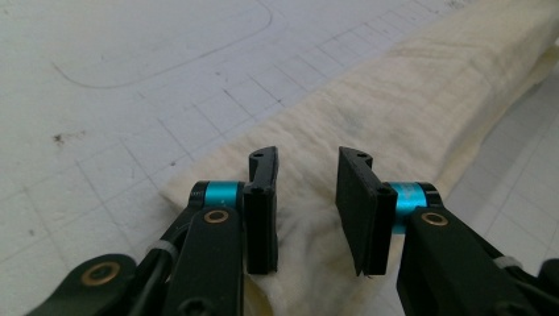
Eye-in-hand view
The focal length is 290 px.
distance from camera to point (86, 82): 0.151m
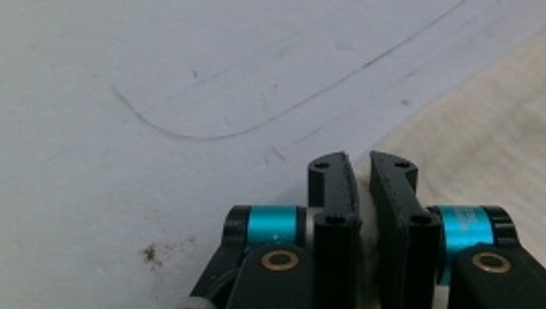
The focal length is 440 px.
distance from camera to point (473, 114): 0.135m
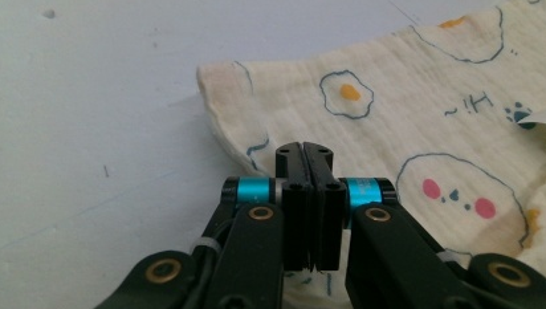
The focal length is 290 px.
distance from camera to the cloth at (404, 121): 0.143m
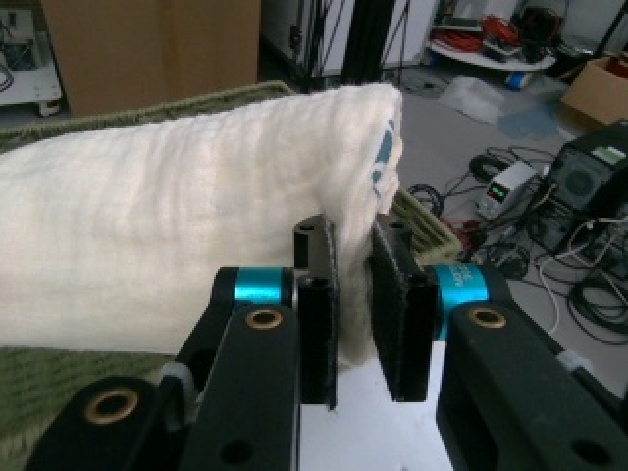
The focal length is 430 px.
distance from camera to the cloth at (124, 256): 0.126m
